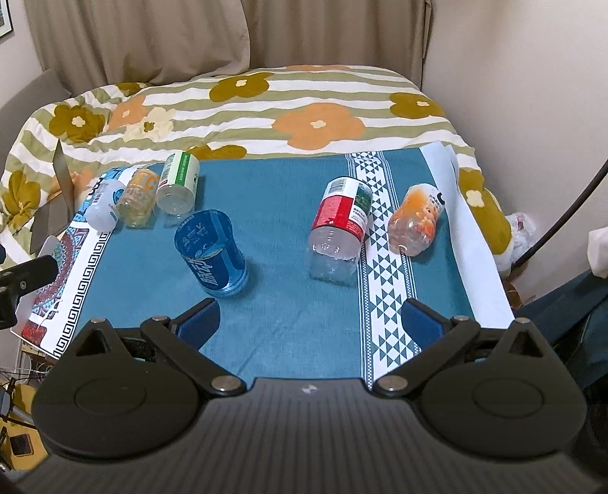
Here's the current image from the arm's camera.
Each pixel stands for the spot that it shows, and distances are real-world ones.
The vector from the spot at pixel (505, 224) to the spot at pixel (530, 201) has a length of 0.25 meters.
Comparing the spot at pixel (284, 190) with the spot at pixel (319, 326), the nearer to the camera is the spot at pixel (319, 326).
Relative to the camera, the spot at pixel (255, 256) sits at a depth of 0.36 meters.
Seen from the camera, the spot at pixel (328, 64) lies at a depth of 1.30 meters.
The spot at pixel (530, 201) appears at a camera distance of 0.66 meters.
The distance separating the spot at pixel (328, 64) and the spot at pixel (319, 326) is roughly 1.43 meters.
